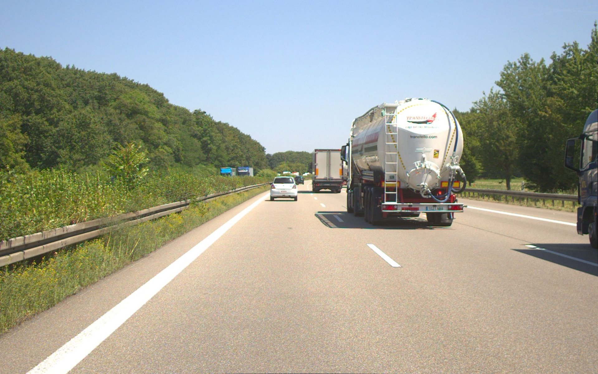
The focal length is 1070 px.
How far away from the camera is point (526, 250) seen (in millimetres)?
21682

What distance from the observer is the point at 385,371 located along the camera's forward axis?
8.30 meters

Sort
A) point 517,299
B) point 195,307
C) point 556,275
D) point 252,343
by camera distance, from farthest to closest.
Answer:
point 556,275 > point 517,299 > point 195,307 > point 252,343

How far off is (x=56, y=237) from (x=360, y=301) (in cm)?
452

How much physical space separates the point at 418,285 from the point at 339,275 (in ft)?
5.87

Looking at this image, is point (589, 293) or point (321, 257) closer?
point (589, 293)

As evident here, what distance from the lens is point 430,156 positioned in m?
29.4

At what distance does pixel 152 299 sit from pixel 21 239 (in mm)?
1732

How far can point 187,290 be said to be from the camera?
45.9ft

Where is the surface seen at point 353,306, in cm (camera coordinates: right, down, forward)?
(66, 142, 1242)

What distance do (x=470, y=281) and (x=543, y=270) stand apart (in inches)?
93.7

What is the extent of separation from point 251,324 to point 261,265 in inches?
277

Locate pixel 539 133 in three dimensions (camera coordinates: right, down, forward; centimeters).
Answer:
(1754, -356, 7703)

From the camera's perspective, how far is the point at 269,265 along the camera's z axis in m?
18.0

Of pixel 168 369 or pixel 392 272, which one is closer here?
pixel 168 369

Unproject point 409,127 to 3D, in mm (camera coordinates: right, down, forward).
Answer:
(3107, -1536, 29563)

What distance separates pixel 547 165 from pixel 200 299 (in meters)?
67.9

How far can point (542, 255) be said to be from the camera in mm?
20589

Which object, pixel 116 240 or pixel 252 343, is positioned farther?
pixel 116 240

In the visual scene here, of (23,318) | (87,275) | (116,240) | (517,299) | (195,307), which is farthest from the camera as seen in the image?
(116,240)

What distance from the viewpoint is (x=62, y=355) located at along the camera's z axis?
8.89 m

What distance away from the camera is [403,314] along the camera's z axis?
38.5ft

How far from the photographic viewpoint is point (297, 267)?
17633 millimetres
